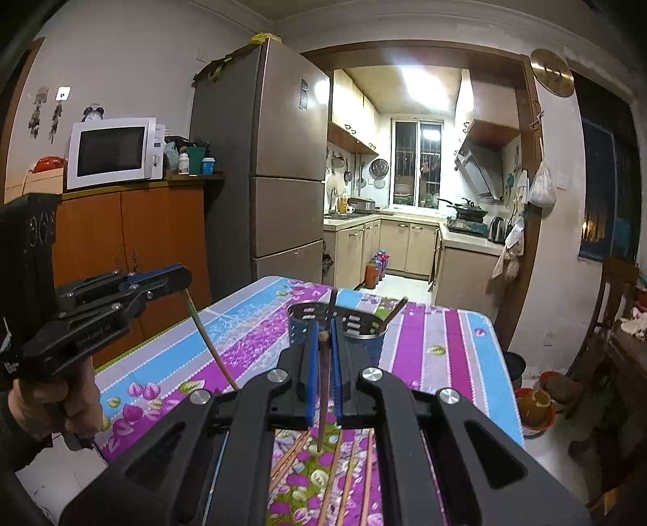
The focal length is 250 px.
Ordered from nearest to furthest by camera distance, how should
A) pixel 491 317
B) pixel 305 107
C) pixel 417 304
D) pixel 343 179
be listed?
pixel 417 304
pixel 305 107
pixel 491 317
pixel 343 179

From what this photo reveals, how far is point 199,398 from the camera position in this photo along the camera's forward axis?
63 mm

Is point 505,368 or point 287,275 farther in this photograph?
point 287,275

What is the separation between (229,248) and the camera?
3.638 feet

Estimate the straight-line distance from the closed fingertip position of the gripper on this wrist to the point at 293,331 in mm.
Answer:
242

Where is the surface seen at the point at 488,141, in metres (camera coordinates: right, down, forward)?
(1.381, -1.073, 1.561)

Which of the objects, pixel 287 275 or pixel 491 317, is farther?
pixel 491 317

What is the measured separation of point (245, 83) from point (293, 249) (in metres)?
0.864

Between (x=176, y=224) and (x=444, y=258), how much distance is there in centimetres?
158.3

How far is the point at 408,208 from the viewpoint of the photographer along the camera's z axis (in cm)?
339.2

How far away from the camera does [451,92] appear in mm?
1958

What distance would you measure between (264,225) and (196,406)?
102.4 cm

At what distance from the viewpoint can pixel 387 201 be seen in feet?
11.276

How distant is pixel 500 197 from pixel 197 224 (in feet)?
7.434

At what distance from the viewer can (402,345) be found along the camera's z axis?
20.28 inches

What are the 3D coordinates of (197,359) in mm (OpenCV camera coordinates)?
(-258, 184, 431)

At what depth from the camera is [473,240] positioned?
1.603 metres

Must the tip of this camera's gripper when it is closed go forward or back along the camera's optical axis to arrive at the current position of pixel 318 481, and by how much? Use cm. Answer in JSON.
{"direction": "forward", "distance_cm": 9.1}

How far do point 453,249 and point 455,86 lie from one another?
1.842 metres

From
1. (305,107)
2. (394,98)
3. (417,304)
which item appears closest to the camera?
(417,304)

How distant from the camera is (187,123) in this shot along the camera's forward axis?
1104 millimetres

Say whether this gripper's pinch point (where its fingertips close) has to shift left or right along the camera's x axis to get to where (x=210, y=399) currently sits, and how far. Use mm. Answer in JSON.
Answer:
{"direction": "left", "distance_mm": 37}

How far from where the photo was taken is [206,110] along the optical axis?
1.029 meters

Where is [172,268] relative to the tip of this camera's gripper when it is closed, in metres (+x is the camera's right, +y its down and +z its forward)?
(-0.117, -0.036, 0.034)

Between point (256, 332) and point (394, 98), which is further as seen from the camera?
point (394, 98)

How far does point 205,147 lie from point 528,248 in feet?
5.919

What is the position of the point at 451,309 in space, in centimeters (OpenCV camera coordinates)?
(38.3, 12.6, 67.4)
